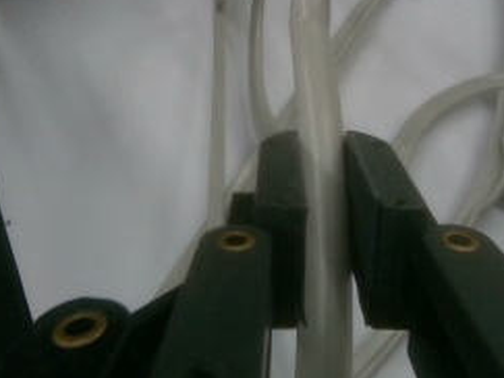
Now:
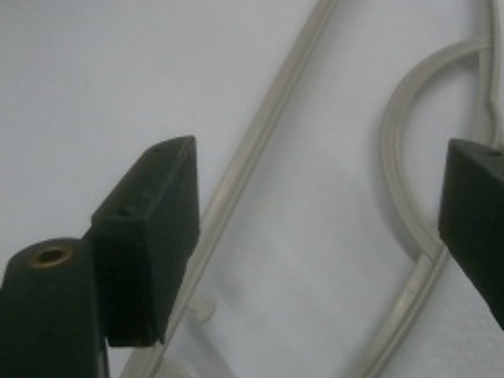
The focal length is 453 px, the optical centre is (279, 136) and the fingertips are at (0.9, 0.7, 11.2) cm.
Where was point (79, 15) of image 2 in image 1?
[119, 12]
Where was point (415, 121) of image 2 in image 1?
[427, 149]
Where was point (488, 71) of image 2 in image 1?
out of view
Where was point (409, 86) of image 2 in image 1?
[426, 113]
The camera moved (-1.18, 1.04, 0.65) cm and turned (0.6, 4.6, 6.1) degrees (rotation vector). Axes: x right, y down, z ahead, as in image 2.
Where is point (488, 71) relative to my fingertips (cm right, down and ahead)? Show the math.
Match in image 1: out of view, so can't triangulate
Estimated depth ≈ 22.2 cm
Right of the camera = (x − centre x) × depth / focal length = (488 − 279) × 22.2 / 453 = 10.2 cm
Down from the camera = (y − centre y) × depth / focal length = (71 − 136) × 22.2 / 453 = -3.2 cm
From the fingertips = (right, down, depth) − fingertips = (10.2, -3.2, 22.2) − (0.9, 0.7, 11.2) = (9.3, -3.9, 11.0) cm
Between the fingers? no
